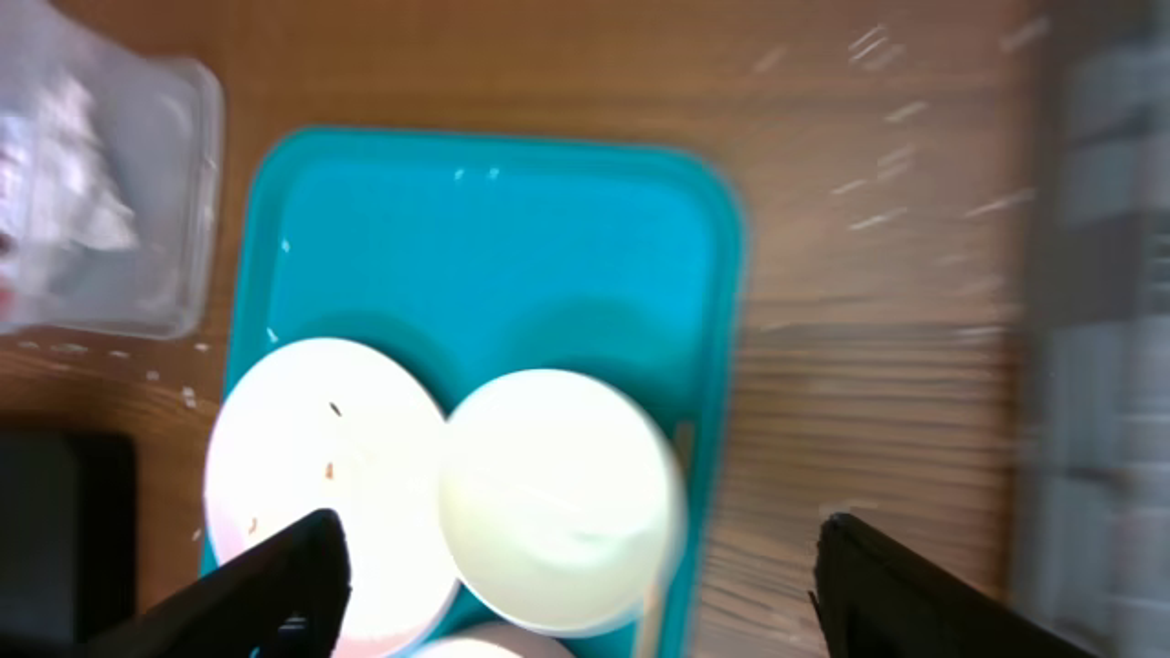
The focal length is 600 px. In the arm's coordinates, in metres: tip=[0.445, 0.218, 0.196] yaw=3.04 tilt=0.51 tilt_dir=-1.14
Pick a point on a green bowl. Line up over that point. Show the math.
Green bowl: pixel (560, 503)
Going straight down, the gripper lands at: (698, 399)
Offset right in the picture ≈ -0.065 m
Offset up in the picture ≈ -0.051 m
Picture right, in the arm's axes = (cos(yaw), sin(yaw)) = (cos(3.04), sin(3.04)) = (-0.995, 0.101)
Picture up, in the arm's axes = (-sin(yaw), cos(yaw)) = (-0.101, -0.995)
Move = offset right * picture right + offset up * picture up = -0.065 * (-0.995, 0.101) + (-0.051) * (-0.101, -0.995) = (0.070, 0.044) m
New position = tip + move = (0.445, 0.218) + (0.070, 0.044) = (0.515, 0.262) m
Distance to move = sqrt(0.070^2 + 0.044^2) = 0.083 m
Lined up before the move (within 0.02 m)? 0.083 >= 0.02, so no
